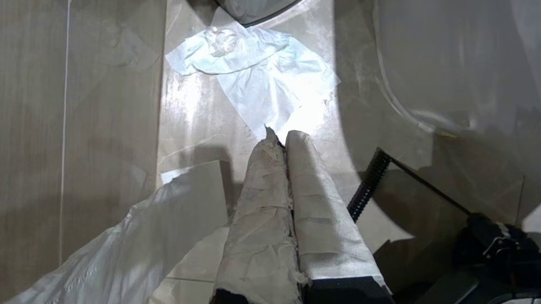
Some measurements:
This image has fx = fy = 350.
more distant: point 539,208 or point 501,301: point 539,208
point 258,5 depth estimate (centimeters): 50.6
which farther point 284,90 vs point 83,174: point 284,90
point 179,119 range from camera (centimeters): 59.3
